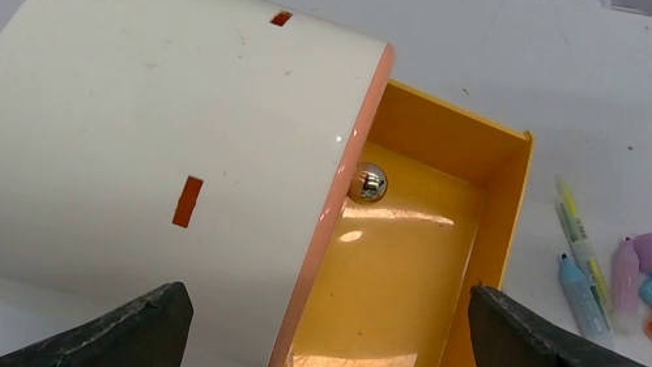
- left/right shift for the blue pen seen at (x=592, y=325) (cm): right: 24.3
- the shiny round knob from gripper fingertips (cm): 12.9
